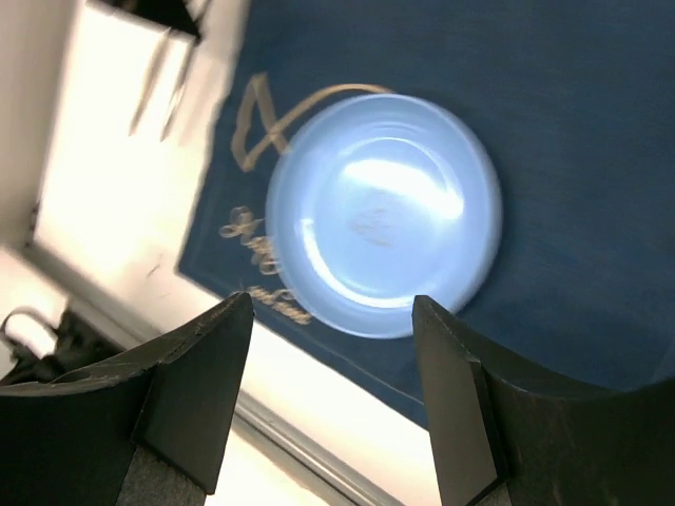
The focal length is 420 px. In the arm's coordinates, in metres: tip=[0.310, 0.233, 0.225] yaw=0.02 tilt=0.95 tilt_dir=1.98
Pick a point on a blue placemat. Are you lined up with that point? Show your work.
Blue placemat: pixel (563, 84)
Where the gripper would land, going straight down: (457, 272)
Offset right in the picture ≈ 0.072 m
Offset up in the picture ≈ 0.138 m
Picture right, in the arm's axes = (cos(yaw), sin(yaw)) = (cos(0.02), sin(0.02)) = (1.000, 0.020)
Picture up, in the arm's axes = (-sin(yaw), cos(yaw)) = (-0.020, 1.000)
Move = offset right * picture right + offset up * picture up = 0.072 * (1.000, 0.020) + 0.138 * (-0.020, 1.000) = (0.069, 0.139) m
Goal = tip + move = (0.310, 0.233) + (0.069, 0.139) = (0.379, 0.372) m
Length of the move = sqrt(0.069^2 + 0.139^2) = 0.155 m
Lined up (within 0.02 m)? 0.155 >= 0.02, so no
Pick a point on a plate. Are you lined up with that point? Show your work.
Plate: pixel (383, 210)
Where the gripper would land, going straight down: (457, 272)
Offset right in the picture ≈ -0.067 m
Offset up in the picture ≈ 0.051 m
Picture right, in the arm's axes = (cos(yaw), sin(yaw)) = (cos(0.02), sin(0.02)) = (1.000, 0.020)
Picture up, in the arm's axes = (-sin(yaw), cos(yaw)) = (-0.020, 1.000)
Move = offset right * picture right + offset up * picture up = -0.067 * (1.000, 0.020) + 0.051 * (-0.020, 1.000) = (-0.068, 0.050) m
Goal = tip + move = (0.310, 0.233) + (-0.068, 0.050) = (0.242, 0.283) m
Length of the move = sqrt((-0.068)^2 + 0.050^2) = 0.084 m
Lined up (within 0.02 m)? 0.084 >= 0.02, so no
